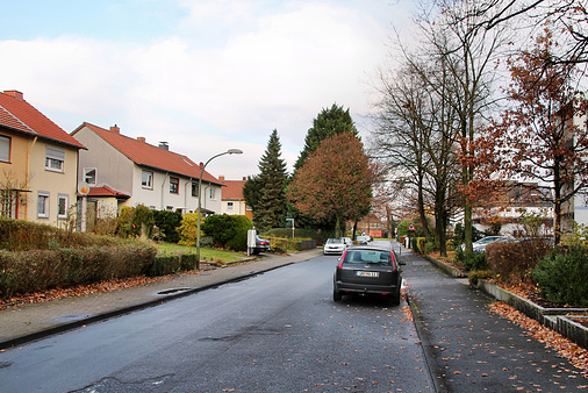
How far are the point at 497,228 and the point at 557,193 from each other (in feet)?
102

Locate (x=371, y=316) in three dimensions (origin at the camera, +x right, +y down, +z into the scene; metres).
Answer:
(1.66, 2.57, 10.72)

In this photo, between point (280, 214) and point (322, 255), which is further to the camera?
point (280, 214)

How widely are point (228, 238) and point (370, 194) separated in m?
23.6

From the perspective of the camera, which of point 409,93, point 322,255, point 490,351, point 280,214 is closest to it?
point 490,351

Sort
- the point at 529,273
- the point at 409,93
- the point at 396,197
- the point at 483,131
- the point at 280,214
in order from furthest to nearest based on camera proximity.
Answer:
the point at 280,214 → the point at 396,197 → the point at 409,93 → the point at 483,131 → the point at 529,273

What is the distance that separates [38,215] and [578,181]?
993 inches

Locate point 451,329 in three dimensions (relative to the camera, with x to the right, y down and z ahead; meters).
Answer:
(2.81, 2.37, 8.87)

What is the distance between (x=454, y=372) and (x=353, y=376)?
1.26 metres

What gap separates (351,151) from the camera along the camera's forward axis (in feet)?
169

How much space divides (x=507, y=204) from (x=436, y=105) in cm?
1317

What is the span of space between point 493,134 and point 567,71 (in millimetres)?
7287

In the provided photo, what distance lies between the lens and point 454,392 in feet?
17.3

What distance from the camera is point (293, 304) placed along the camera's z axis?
40.8 ft

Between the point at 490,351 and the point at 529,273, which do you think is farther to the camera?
the point at 529,273

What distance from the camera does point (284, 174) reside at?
64.5 meters

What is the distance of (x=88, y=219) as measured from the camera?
20935 millimetres

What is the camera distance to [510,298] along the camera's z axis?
11445 mm

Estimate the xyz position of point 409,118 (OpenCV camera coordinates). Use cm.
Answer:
(692, -468, 3016)

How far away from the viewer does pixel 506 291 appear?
12.1 metres

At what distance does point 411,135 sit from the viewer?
30596 mm

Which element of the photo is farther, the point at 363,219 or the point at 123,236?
the point at 363,219

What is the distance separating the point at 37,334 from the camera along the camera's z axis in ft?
26.7
